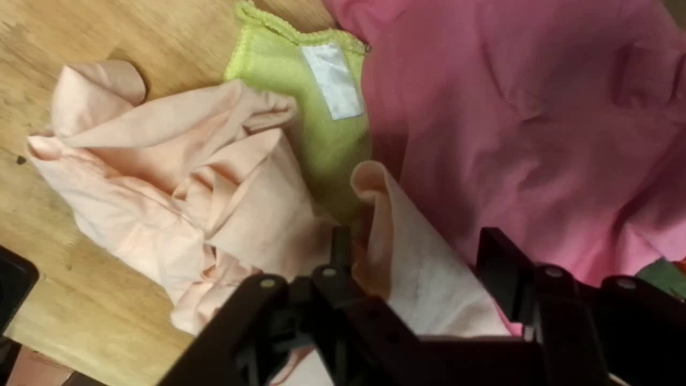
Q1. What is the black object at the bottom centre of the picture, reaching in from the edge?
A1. a gripper

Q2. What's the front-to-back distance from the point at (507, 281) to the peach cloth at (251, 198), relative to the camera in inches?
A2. about 1.0 inches

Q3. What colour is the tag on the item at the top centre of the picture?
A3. white

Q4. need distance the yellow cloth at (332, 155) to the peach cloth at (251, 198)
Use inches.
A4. about 2.6 inches

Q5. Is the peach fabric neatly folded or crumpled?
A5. crumpled

